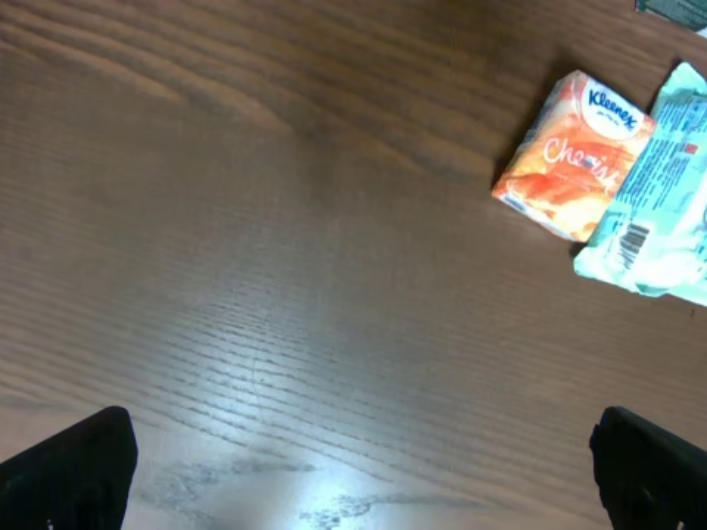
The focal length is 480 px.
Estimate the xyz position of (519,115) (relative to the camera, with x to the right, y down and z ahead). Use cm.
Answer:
(9.3, -8.4, 26.7)

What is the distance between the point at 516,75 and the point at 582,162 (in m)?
0.065

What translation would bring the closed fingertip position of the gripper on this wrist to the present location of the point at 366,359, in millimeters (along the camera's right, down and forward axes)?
(7, 21, 179)

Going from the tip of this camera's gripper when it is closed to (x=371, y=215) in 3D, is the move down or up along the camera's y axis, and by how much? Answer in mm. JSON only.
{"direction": "up", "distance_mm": 61}

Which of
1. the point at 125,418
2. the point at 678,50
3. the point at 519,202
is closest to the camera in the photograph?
the point at 125,418

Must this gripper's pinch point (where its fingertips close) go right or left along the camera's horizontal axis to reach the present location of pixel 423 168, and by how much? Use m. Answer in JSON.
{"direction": "right", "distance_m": 0.039}

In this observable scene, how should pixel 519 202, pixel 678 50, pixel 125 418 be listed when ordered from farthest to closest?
pixel 678 50
pixel 519 202
pixel 125 418

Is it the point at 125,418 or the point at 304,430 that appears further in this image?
the point at 304,430

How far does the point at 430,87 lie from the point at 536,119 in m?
0.060

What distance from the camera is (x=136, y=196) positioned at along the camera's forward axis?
0.844 ft

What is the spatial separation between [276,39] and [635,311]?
0.851 ft

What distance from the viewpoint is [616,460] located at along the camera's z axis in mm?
83

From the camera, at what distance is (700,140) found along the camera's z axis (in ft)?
0.795

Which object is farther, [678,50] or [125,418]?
[678,50]

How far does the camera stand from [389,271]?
271 millimetres

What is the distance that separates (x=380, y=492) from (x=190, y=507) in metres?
0.111

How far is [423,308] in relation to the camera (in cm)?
27.4

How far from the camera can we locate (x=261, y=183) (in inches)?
10.29

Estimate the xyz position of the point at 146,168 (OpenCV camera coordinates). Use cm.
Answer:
(-11.1, -5.2, 25.6)

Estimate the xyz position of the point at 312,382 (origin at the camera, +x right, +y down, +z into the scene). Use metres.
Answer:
(-0.023, 0.067, 0.274)

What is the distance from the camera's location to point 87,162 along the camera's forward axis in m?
0.254

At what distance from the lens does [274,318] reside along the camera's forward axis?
26.9cm

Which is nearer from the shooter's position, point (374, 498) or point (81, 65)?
point (81, 65)

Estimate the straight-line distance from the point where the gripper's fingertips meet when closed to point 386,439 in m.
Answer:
0.198

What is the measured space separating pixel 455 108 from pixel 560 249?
3.99 inches

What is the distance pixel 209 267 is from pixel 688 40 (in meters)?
0.301

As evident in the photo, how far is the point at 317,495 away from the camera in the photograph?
28.0 centimetres
